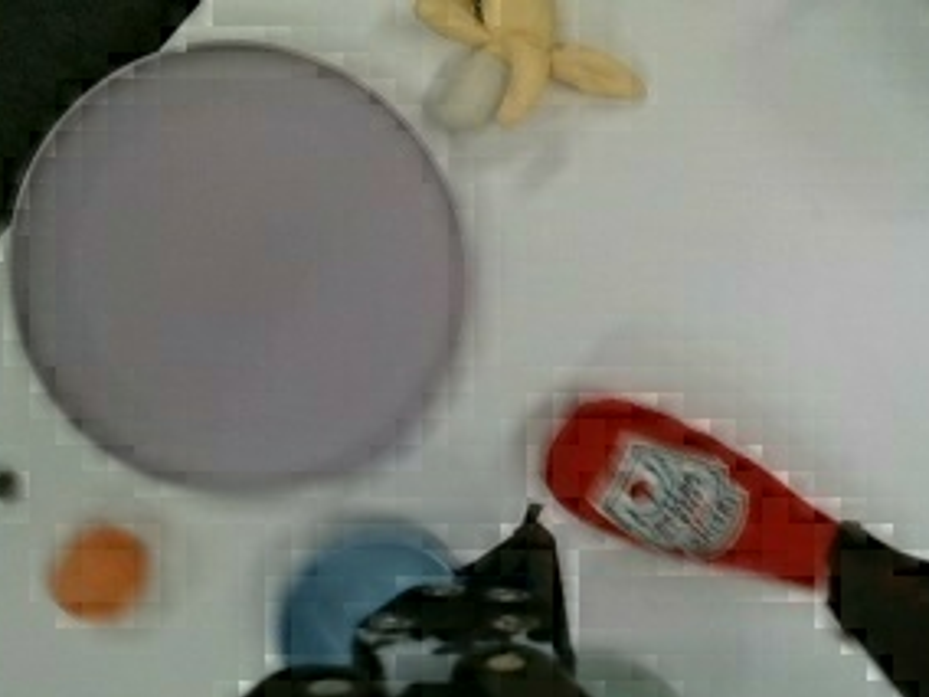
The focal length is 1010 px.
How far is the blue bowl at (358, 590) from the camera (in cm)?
54.8
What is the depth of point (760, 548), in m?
0.540
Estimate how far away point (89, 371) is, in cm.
54.7
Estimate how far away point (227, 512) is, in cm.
57.0
